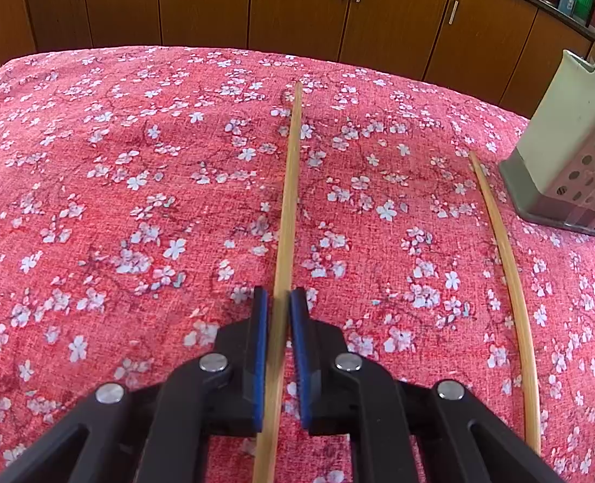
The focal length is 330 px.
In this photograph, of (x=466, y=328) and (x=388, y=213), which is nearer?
(x=466, y=328)

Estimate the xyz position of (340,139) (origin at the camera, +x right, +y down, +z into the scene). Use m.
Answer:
(0.027, -0.063, 0.199)

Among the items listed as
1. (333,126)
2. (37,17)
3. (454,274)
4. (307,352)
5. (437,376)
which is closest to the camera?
(307,352)

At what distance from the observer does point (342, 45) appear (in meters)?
1.171

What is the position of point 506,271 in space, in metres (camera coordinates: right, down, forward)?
(0.115, 0.018, 0.157)

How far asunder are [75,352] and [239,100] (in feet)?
0.600

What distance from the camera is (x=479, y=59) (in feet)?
3.684

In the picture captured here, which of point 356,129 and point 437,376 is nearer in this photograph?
point 437,376

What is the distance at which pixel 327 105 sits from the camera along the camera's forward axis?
0.220 metres

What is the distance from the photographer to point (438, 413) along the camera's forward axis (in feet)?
0.210

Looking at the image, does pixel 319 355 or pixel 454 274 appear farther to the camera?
pixel 454 274

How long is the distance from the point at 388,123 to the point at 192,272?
166mm

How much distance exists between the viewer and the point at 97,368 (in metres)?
0.103

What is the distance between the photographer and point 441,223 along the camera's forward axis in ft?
0.562

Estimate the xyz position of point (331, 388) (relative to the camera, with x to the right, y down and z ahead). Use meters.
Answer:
(0.009, 0.037, 0.077)

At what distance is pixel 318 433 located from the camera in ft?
0.235

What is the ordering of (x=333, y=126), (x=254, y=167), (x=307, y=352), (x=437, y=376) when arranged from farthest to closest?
(x=333, y=126) → (x=254, y=167) → (x=437, y=376) → (x=307, y=352)

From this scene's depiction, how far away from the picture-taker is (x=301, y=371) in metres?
0.082

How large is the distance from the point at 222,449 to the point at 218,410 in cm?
4.4

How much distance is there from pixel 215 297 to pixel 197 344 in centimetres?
2.1

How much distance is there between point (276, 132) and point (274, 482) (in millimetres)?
180

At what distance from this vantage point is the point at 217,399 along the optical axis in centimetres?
7.1

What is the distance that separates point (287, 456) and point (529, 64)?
168.1cm
